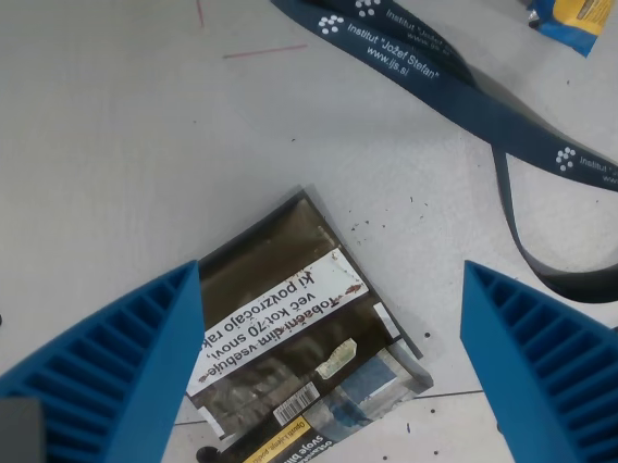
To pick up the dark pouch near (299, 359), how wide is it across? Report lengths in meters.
0.143 meters

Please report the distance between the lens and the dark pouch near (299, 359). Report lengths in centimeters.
41.7 centimeters

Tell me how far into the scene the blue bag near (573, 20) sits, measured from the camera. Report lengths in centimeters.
31.9 centimeters

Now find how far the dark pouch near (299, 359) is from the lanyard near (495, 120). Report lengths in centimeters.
18.6 centimeters

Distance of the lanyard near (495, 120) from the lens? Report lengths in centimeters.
35.0 centimeters

